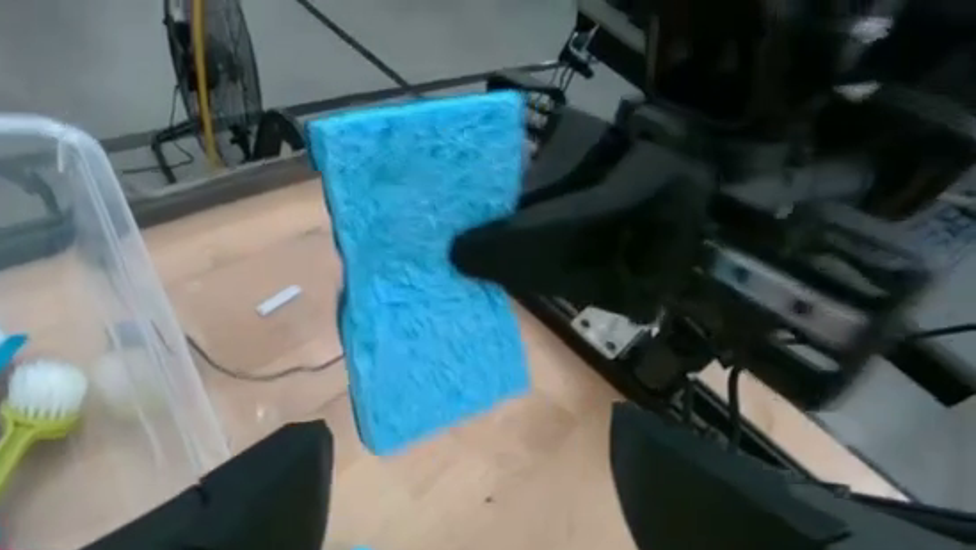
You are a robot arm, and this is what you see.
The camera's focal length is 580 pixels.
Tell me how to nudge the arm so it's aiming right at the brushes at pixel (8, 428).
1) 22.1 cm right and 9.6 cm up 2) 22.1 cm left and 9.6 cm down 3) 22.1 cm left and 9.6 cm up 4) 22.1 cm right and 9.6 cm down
2
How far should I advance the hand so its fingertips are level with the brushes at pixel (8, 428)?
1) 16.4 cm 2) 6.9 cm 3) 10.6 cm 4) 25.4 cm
1
